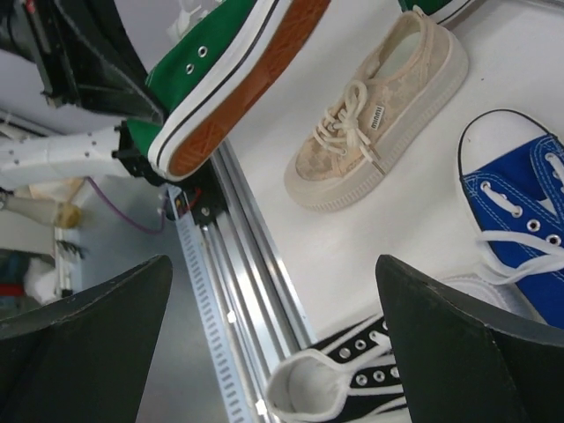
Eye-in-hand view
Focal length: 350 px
Prompt: If you trim the photo inward from its right edge, which gets cut off first, the beige sneaker at <408, 78> or the blue sneaker at <509, 156>?
Response: the blue sneaker

Prompt: Which way should the wrist shift in the image, right or left, to go from hovering above the beige sneaker at <408, 78> to hovering above the green sneaker at <233, 55>?
Response: left

Prompt: Would a block dropped immediately to the image-right of the blue sneaker at <509, 156> crowd the space between the blue sneaker at <509, 156> and the green sneaker at <233, 55>?
Response: no

